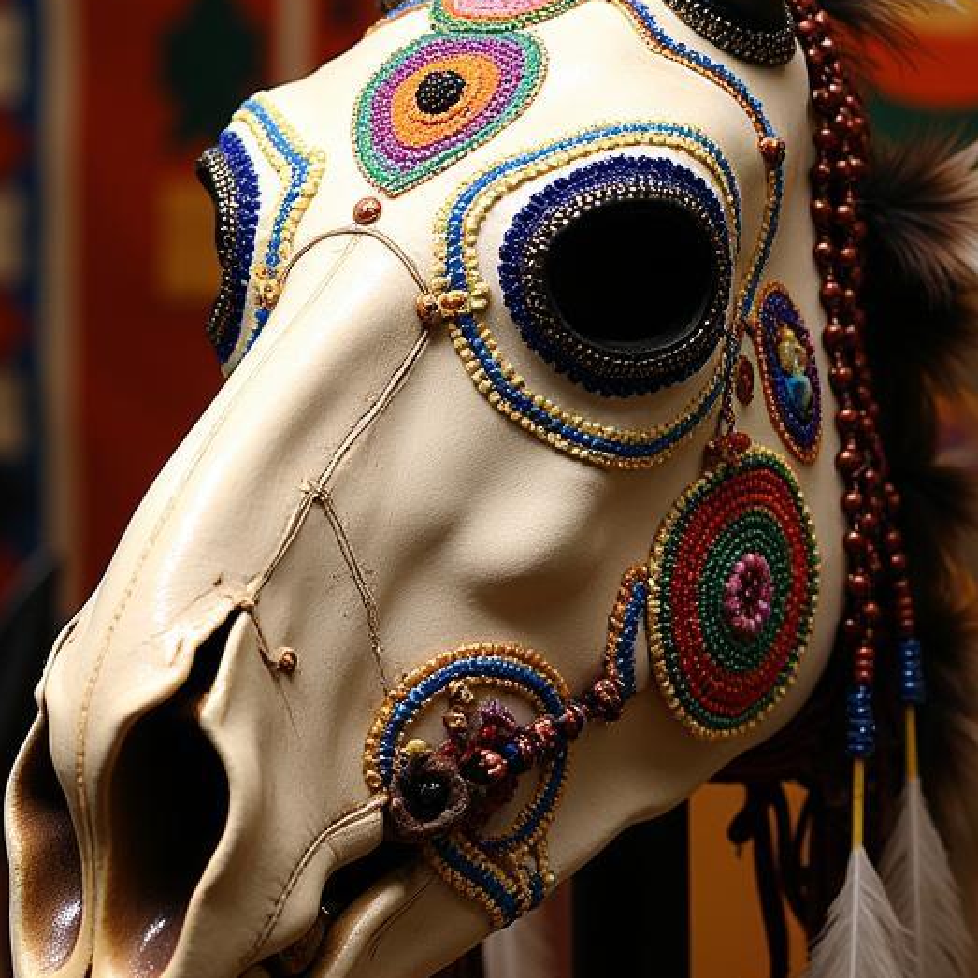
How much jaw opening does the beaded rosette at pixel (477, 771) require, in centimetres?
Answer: 9.0 centimetres.
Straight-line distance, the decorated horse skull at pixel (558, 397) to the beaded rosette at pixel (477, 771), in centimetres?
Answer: 12.4 centimetres.
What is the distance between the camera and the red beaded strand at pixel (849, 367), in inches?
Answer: 49.3 inches.
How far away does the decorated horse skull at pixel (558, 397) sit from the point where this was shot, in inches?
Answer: 44.7 inches.
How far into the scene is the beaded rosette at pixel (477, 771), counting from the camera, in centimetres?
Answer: 111.8 centimetres.
